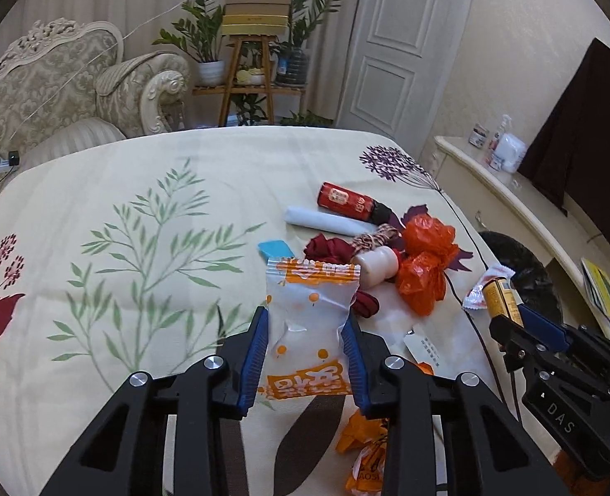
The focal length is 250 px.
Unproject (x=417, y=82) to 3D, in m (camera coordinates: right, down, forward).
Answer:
(0.730, -1.087, 1.293)

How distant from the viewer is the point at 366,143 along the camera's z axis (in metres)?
0.377

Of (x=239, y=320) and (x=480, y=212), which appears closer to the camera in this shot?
(x=239, y=320)

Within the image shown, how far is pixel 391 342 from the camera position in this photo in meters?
0.161

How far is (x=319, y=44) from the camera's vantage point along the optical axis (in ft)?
5.028

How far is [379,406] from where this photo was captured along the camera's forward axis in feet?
0.198

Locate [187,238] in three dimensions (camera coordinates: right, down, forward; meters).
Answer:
(-0.098, -0.008, 0.198)

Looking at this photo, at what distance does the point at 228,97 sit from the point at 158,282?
1216 mm

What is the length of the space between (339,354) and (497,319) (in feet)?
0.388

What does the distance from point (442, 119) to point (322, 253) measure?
1.618 m

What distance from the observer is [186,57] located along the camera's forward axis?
0.845 metres

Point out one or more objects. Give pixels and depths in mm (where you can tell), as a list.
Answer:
- squashed orange packet [365,465]
- cream little bottle [377,265]: 178 mm
- black cap [381,213]: 231 mm
- blue flat packet [274,249]: 199 mm
- flowered tablecloth [140,216]: 206 mm
- crumpled orange plastic bag [425,270]: 164 mm

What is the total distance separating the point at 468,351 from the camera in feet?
0.523

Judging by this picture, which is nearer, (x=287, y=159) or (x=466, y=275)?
(x=466, y=275)

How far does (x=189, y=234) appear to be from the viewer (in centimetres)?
20.1

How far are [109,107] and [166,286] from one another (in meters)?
1.115

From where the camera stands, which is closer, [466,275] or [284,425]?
[284,425]

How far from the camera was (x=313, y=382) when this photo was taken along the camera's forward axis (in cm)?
10.3
